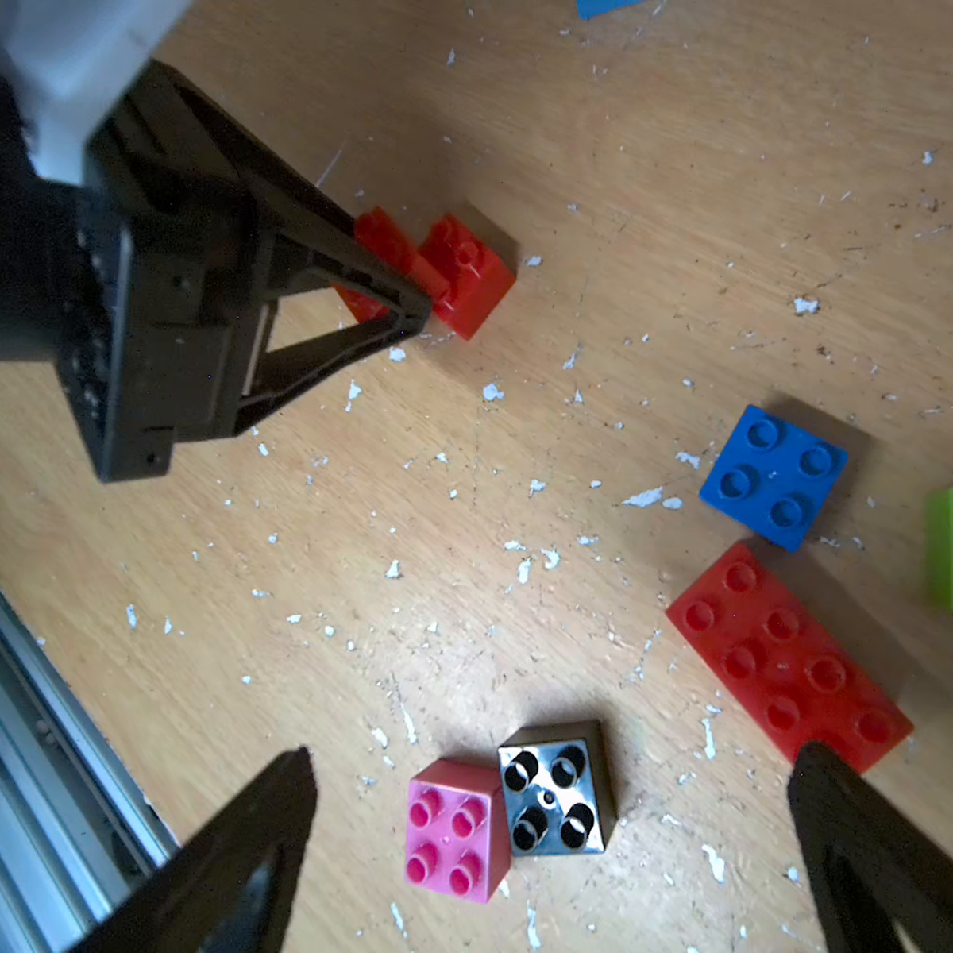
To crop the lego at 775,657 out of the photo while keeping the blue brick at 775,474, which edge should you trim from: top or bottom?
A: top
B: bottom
B
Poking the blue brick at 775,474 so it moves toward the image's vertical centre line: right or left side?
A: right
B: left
A
